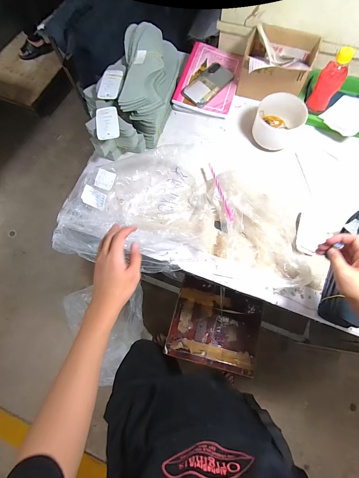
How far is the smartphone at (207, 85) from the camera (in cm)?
71.8
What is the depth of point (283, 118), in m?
0.611
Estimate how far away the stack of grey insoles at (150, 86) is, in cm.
66.4
